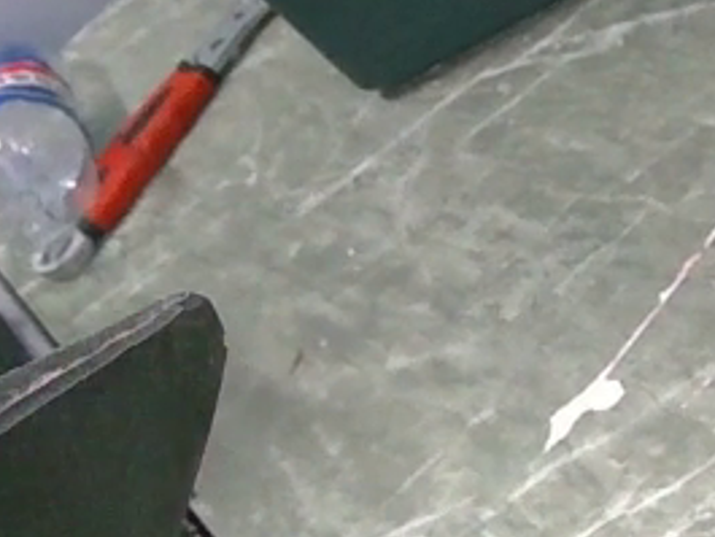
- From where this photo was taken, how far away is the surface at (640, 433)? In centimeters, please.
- 38.3 cm.
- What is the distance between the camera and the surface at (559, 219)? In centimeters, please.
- 45.7 cm.
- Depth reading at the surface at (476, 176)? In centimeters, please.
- 49.8 cm.
